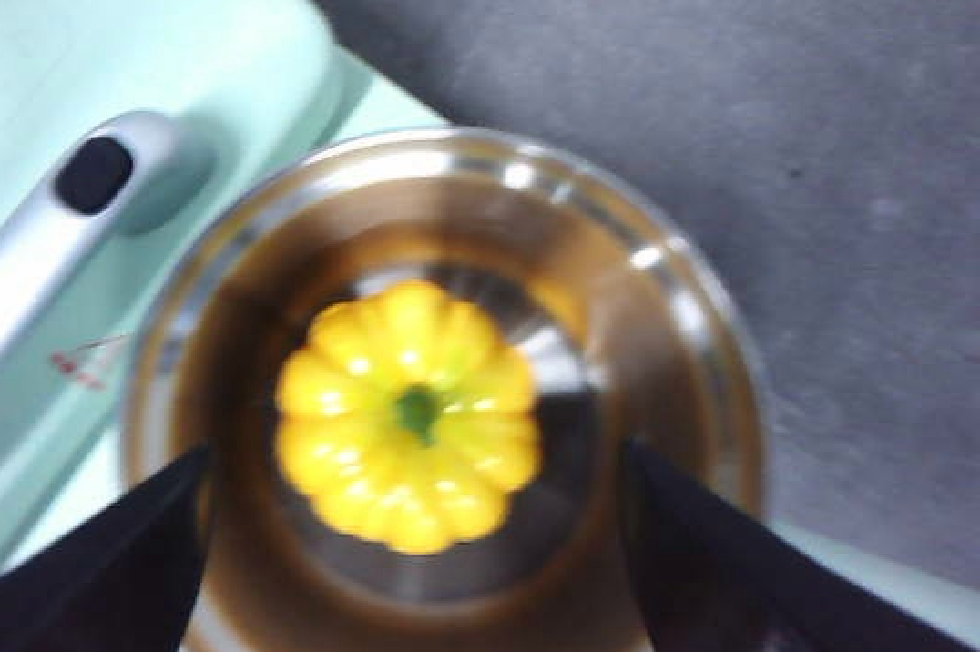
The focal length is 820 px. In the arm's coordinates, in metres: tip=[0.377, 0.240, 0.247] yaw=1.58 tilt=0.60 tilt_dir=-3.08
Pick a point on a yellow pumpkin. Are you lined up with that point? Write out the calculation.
Yellow pumpkin: pixel (407, 416)
Where the gripper would land if lowered straight down: (424, 468)
Offset right in the picture: about -0.005 m
Offset up in the picture: about 0.014 m
Picture right, in the arm's axes = (cos(yaw), sin(yaw)) = (cos(1.58), sin(1.58)) = (-0.009, 1.000)
Picture up, in the arm's axes = (-sin(yaw), cos(yaw)) = (-1.000, -0.009)
Move = offset right * picture right + offset up * picture up = -0.005 * (-0.009, 1.000) + 0.014 * (-1.000, -0.009) = (-0.014, -0.005) m
Goal = tip + move = (0.377, 0.240) + (-0.014, -0.005) = (0.363, 0.235) m
Distance to move = sqrt((-0.014)^2 + (-0.005)^2) = 0.015 m
Lined up (within 0.02 m)? 0.015 < 0.02, so yes
